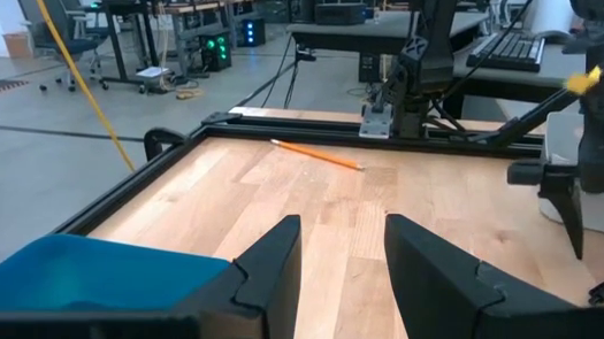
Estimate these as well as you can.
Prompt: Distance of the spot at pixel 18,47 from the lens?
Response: Approx. 16.7 ft

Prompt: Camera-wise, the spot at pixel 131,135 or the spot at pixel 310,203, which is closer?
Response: The spot at pixel 310,203

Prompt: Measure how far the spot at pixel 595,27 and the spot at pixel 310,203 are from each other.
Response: Approx. 1.1 ft

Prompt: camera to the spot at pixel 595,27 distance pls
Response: Approx. 1.0 ft

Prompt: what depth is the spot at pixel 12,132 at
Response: Approx. 10.4 ft

